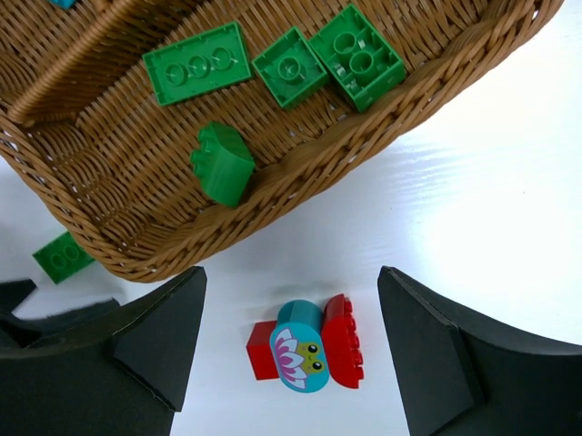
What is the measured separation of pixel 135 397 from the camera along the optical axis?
0.085 metres

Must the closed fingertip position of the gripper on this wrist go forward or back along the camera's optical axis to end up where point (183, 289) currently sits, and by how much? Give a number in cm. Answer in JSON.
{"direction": "back", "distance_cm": 2.9}

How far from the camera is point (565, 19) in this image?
202mm

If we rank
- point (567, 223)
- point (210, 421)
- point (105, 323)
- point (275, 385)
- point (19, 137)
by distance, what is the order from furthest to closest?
1. point (210, 421)
2. point (275, 385)
3. point (567, 223)
4. point (19, 137)
5. point (105, 323)

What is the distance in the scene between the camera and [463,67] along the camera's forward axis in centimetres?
16.5

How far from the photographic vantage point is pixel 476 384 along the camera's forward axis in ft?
0.232

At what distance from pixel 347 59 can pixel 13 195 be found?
280mm

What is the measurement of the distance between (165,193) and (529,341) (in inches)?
9.32

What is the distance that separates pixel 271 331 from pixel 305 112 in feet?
0.535

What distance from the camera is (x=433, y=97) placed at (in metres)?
0.170

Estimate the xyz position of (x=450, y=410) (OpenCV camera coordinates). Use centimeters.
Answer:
(3.5, 4.4, 8.2)

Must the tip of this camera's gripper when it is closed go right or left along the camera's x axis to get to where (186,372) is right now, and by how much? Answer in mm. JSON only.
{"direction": "left", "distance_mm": 36}

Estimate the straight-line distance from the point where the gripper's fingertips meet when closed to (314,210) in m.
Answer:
0.113

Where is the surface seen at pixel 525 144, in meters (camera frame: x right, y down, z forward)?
(0.145, -0.049, 0.225)

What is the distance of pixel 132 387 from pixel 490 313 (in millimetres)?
258

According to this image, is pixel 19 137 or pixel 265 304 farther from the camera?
pixel 265 304

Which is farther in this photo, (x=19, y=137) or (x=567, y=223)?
(x=567, y=223)

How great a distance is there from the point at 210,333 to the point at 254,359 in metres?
0.055

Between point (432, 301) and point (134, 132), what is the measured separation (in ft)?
0.749

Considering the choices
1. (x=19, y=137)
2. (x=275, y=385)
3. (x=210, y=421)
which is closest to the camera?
(x=19, y=137)

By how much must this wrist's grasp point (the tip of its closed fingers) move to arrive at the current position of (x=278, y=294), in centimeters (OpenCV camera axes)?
(-1.2, 3.5, 13.3)

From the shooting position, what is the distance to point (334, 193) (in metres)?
0.251

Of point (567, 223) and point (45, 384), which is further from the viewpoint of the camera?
point (567, 223)

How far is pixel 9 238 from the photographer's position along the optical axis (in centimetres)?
29.9

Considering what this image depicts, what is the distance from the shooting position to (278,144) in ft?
0.772

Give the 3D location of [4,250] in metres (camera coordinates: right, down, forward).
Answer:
(-0.252, 0.024, 0.303)

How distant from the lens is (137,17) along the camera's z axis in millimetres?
186
